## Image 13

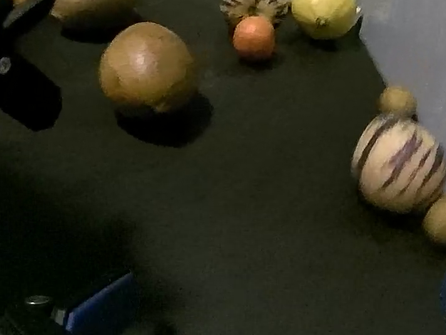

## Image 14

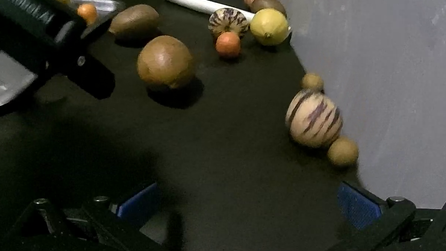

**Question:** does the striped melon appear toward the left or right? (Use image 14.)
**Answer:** right

